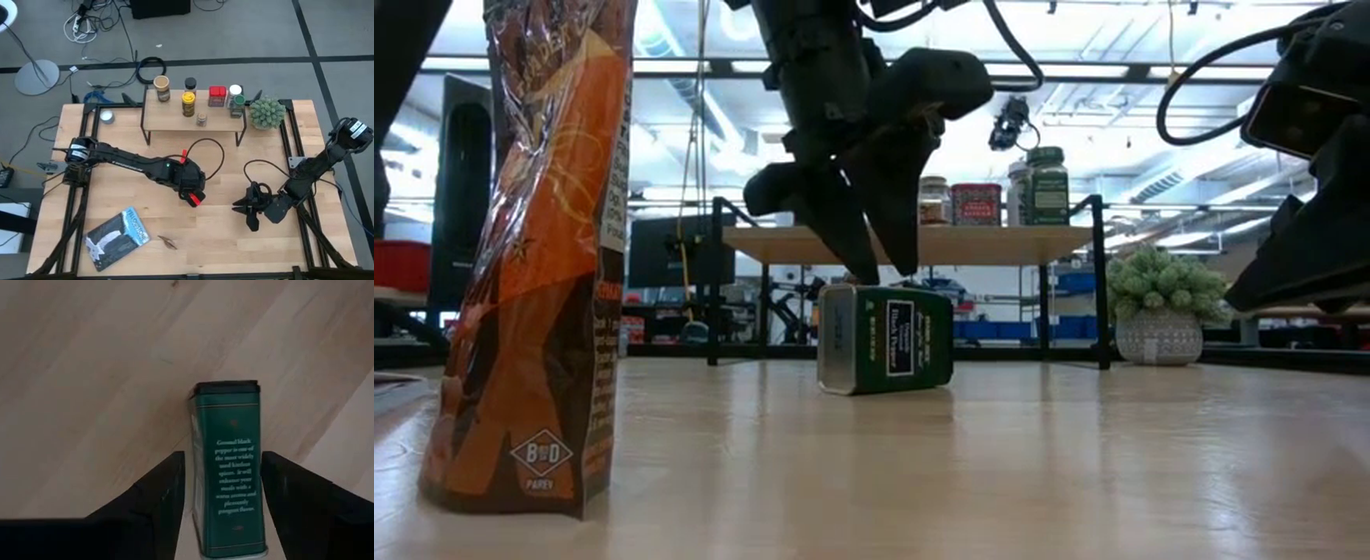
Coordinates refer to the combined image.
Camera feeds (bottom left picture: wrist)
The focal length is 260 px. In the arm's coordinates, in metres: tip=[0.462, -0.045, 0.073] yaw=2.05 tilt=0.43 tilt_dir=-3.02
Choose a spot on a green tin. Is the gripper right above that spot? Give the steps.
Green tin: pixel (229, 472)
Spot straight below the gripper: (222, 462)
Error right in the picture ~ 0.003 m
Error up in the picture ~ -0.005 m
Picture right, in the arm's axes = (cos(yaw), sin(yaw)) = (cos(2.05), sin(2.05)) = (-0.461, 0.887)
Picture up, in the arm's axes = (-sin(yaw), cos(yaw)) = (-0.887, -0.461)
Move = error right * picture right + error up * picture up = 0.003 * (-0.461, 0.887) + (-0.005) * (-0.887, -0.461) = (0.003, 0.005) m
Goal = tip + move = (0.462, -0.045) + (0.003, 0.005) = (0.465, -0.040) m
Length of the move = sqrt(0.003**2 + 0.005**2) = 0.006 m
Lined up (within 0.02 m)? 0.006 < 0.02, so yes
